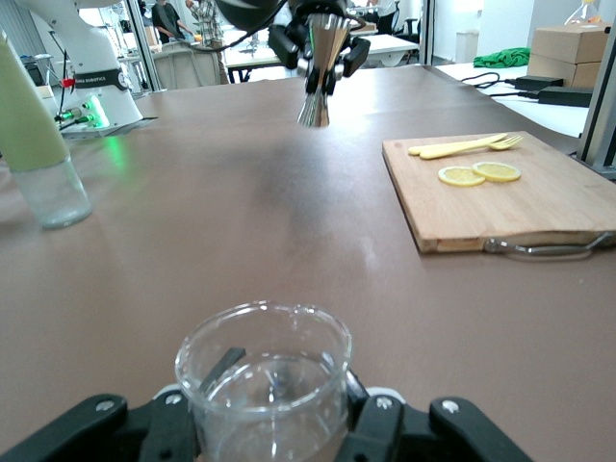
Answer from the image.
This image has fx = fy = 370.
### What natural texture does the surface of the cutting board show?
Light wood grain

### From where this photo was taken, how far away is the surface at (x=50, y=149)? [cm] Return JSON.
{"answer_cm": 47.3}

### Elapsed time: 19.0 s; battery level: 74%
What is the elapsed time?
The elapsed time is 19.0 s.

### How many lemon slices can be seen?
Two slices

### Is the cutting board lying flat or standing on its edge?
The cutting board is lying flat on the table.

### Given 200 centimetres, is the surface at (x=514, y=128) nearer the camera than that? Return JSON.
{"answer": true}

